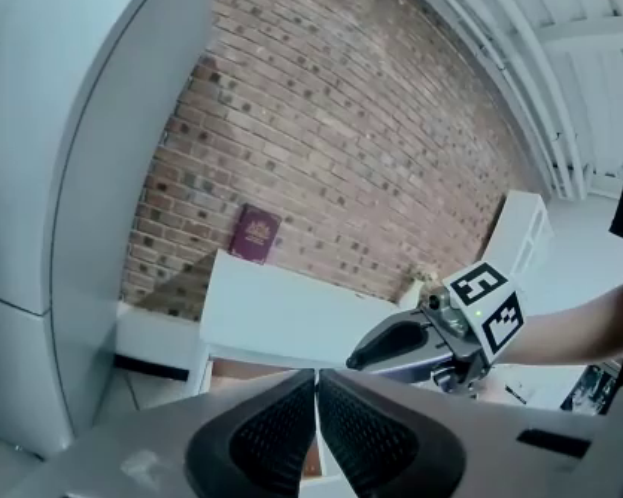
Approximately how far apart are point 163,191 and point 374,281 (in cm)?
117.5

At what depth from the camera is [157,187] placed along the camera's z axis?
2.595ft

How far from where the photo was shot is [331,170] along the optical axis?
3.367 ft

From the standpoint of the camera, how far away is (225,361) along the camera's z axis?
528 mm

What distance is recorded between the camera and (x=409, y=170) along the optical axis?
3.853 ft

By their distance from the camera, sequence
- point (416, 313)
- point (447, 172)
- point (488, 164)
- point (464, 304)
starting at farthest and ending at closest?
point (488, 164), point (447, 172), point (416, 313), point (464, 304)

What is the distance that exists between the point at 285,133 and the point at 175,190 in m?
0.51

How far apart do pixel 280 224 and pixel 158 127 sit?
61.5 centimetres

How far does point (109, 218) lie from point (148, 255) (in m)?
0.37

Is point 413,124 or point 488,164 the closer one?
point 413,124

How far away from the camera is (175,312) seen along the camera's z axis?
37.61 inches

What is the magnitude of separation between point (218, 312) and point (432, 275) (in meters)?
1.18

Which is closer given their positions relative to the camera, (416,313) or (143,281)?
(416,313)

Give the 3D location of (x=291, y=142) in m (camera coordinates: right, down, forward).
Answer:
(-0.087, -0.461, 0.927)

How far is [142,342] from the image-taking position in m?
0.90

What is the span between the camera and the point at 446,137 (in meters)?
1.21

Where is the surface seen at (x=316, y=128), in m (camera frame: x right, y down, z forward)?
(0.022, -0.536, 0.946)

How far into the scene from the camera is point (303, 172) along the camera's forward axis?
0.98m

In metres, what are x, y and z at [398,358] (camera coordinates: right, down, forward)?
(0.092, 0.115, 0.214)

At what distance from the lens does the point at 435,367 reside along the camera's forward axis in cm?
20.9

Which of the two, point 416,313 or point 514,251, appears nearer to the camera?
point 416,313

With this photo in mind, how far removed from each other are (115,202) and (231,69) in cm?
67.4

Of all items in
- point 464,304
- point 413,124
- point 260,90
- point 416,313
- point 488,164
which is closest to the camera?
point 464,304
